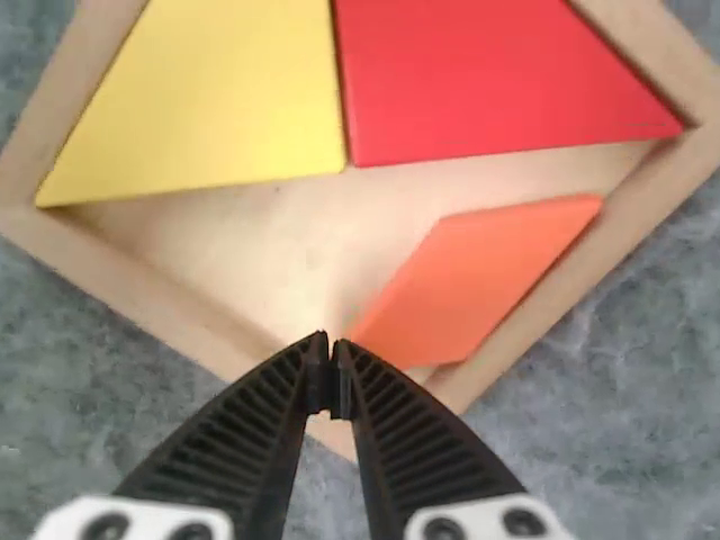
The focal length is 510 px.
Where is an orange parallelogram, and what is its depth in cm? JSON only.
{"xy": [473, 276], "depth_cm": 12.0}
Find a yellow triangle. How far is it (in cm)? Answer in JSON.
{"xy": [215, 101], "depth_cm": 10.4}
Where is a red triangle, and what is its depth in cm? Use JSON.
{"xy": [484, 79], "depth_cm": 10.3}
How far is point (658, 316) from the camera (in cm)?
12.9
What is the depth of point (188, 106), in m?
0.104
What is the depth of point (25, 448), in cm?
14.6
